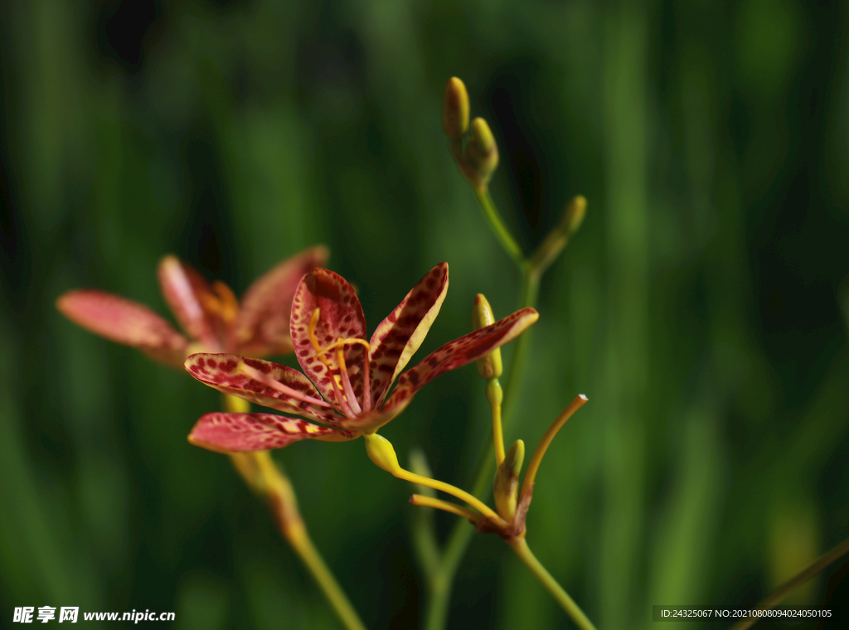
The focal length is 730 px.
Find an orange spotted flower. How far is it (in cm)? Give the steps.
Location: (338, 366)
Opposite edges: (190, 435), (531, 308)
Size in the image = √((531 − 190)² + (435 − 308)²) = 364 px
Physical size ≈ 5.3 cm
Distance from the camera = focal length × physical size ÷ size in the image = 730 × 5.3 ÷ 364 = 10.6 cm
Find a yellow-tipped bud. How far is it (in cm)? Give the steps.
Location: (508, 481)
Opposite edges: (502, 517), (516, 440)
Size in the image = √((516 − 502)² + (517 − 440)²) = 78 px
Physical size ≈ 1.1 cm
Distance from the camera = focal length × physical size ÷ size in the image = 730 × 1.1 ÷ 78 = 10.3 cm
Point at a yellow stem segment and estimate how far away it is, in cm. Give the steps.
Location: (453, 492)
Opposite edges: (390, 470), (506, 522)
Size in the image = √((506 − 390)² + (522 − 470)²) = 127 px
Physical size ≈ 1.7 cm
Distance from the camera = focal length × physical size ÷ size in the image = 730 × 1.7 ÷ 127 = 9.8 cm
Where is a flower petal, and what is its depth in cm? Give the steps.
Location: (258, 432)
Opposite edges: (188, 433), (356, 433)
Size in the image = 356 − 188 = 168 px
Physical size ≈ 2.3 cm
Distance from the camera = focal length × physical size ÷ size in the image = 730 × 2.3 ÷ 168 = 10.0 cm
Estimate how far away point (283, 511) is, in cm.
14.1
